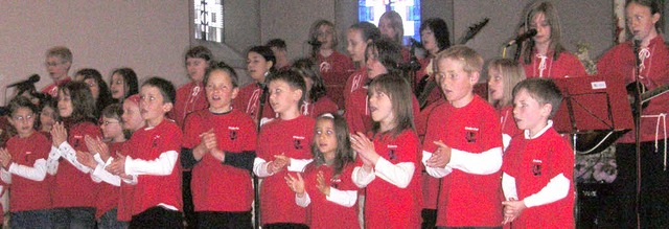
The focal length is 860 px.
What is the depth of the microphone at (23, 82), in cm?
697.1
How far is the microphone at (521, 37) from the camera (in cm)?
509.0
